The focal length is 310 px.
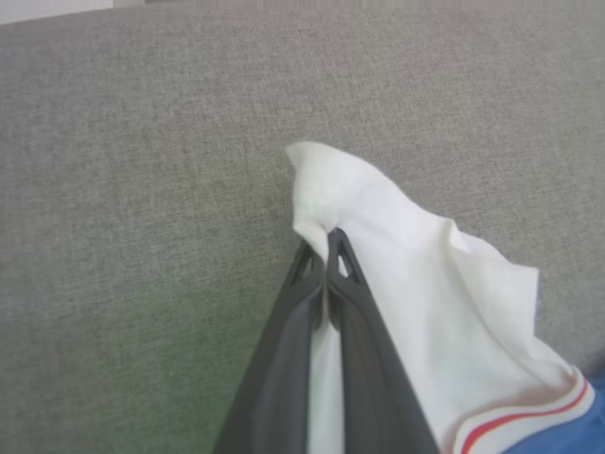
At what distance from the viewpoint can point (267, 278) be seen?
11.1cm

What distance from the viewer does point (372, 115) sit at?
12.5cm

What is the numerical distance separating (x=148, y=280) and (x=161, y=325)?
1.6 centimetres

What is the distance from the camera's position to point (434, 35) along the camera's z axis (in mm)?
139

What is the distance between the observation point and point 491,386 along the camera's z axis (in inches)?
4.81

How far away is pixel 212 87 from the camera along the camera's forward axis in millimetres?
119

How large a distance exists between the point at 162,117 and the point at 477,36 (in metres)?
0.151

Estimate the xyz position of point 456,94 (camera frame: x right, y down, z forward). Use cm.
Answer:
(7.0, -6.0, 13.3)

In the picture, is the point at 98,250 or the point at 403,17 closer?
the point at 98,250

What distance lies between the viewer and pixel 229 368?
0.107m

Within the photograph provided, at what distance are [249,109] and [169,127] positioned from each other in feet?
0.100

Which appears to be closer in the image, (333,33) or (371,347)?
(371,347)

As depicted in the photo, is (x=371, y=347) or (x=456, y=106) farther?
(x=456, y=106)

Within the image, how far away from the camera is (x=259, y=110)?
120mm

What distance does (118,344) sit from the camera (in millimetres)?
103

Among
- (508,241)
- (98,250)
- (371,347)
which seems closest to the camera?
(371,347)

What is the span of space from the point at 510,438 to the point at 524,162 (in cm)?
11.7

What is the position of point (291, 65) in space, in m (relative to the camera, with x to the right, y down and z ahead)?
(-0.005, -0.068, 0.126)

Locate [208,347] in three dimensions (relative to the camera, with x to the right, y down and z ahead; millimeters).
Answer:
(-32, 41, 107)

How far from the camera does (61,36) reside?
11.7cm

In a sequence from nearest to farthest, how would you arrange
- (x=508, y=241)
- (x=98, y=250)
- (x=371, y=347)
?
(x=371, y=347) < (x=98, y=250) < (x=508, y=241)

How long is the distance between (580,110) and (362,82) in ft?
0.380
